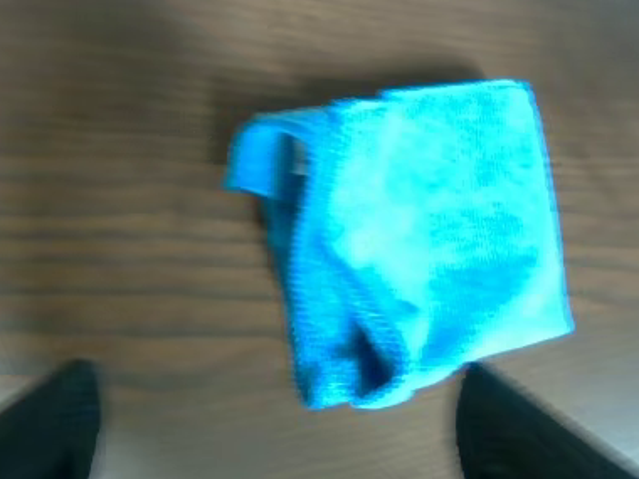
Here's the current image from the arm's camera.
For the cloth seen at (399,178), the width is 0.13 m.
